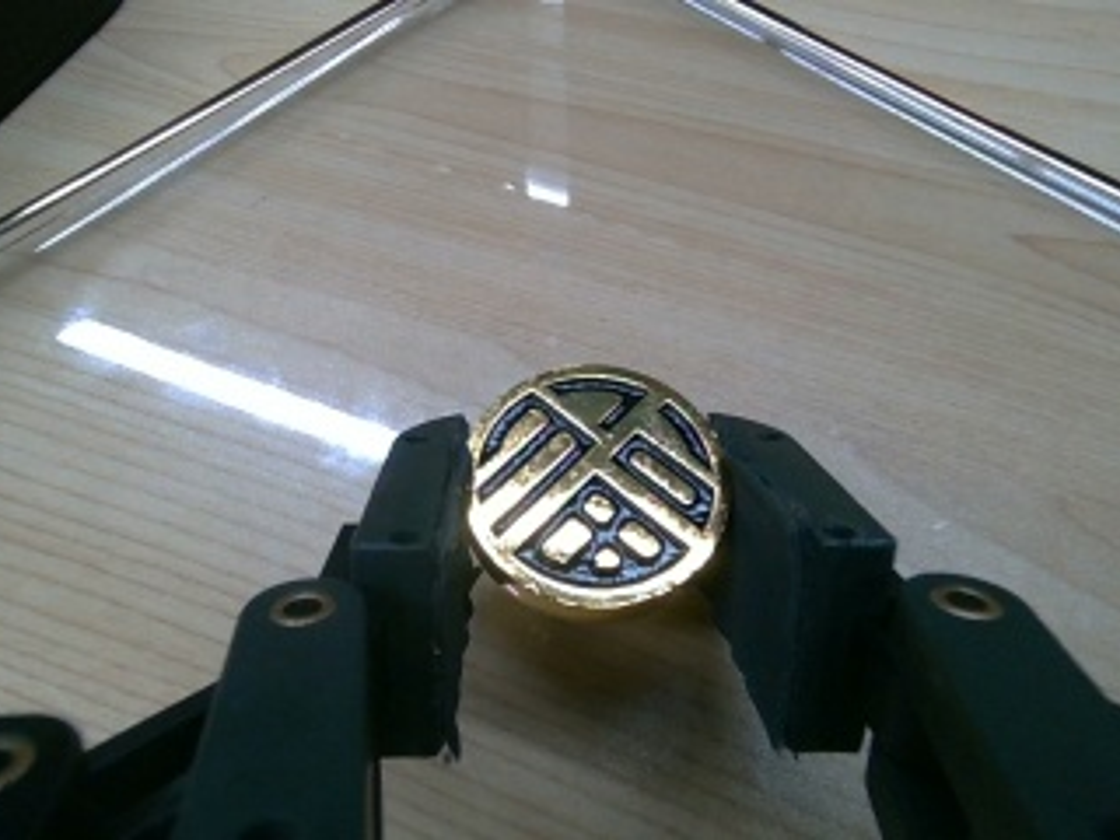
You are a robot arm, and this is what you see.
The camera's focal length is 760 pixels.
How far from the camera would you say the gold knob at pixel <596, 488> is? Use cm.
8.6

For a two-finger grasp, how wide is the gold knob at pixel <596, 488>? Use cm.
2.8

